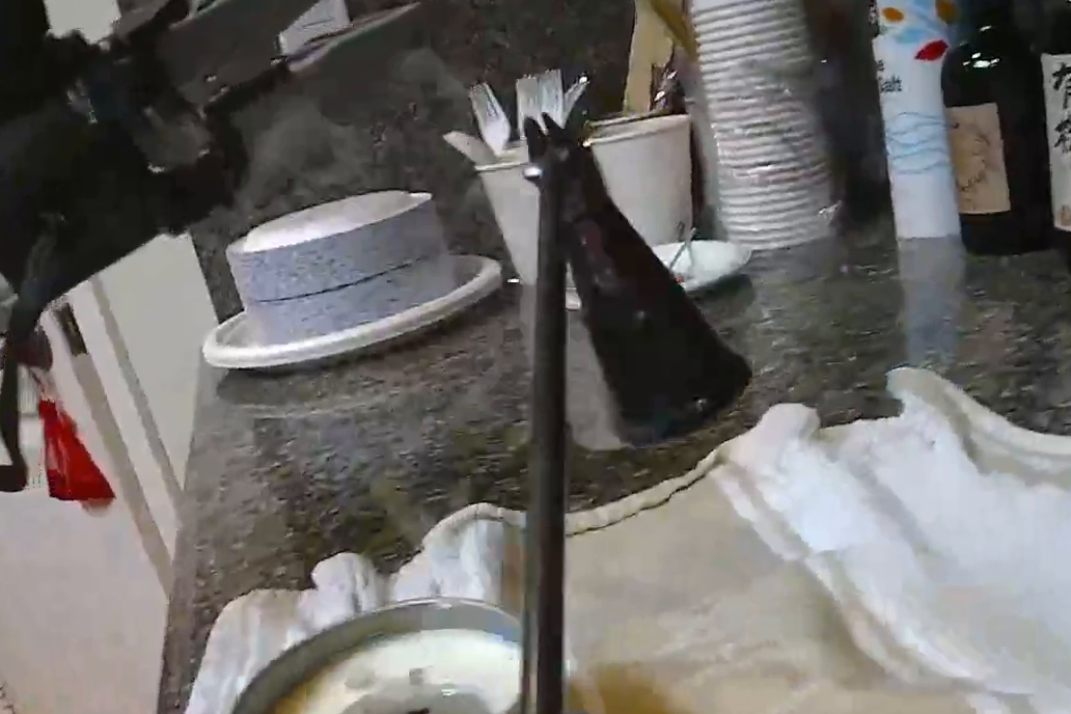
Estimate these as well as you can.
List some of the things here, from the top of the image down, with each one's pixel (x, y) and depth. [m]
- white utensil container: [644, 164], 0.850 m
- white plate: [701, 266], 0.759 m
- white plate: [230, 346], 0.826 m
- red tassel: [72, 474], 1.210 m

